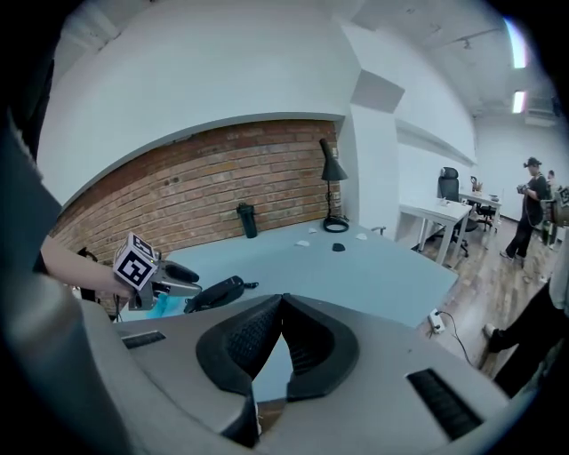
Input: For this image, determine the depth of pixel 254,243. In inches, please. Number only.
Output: 27.9
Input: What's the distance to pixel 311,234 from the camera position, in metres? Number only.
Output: 0.704
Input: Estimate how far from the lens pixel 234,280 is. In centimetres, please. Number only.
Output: 36.1
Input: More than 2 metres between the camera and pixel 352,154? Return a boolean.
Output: false
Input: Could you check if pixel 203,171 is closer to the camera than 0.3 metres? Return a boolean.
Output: false
